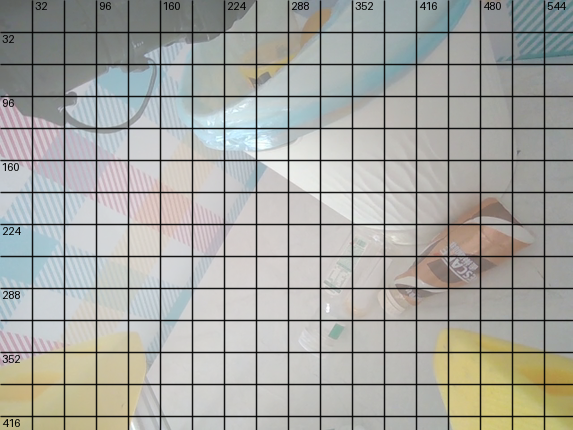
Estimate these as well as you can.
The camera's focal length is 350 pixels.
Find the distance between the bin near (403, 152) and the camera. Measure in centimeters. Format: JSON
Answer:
{"estimate_cm": 29}
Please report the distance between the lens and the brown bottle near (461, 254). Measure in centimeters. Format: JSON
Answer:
{"estimate_cm": 34}
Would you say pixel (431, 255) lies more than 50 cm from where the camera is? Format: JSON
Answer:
{"estimate": false}
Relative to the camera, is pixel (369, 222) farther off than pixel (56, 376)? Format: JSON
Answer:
{"estimate": true}
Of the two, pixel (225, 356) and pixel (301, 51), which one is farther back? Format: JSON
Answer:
{"estimate": "pixel (225, 356)"}
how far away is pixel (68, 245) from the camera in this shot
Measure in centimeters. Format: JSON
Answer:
{"estimate_cm": 61}
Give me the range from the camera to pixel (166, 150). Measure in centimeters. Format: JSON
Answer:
{"estimate_cm": 67}
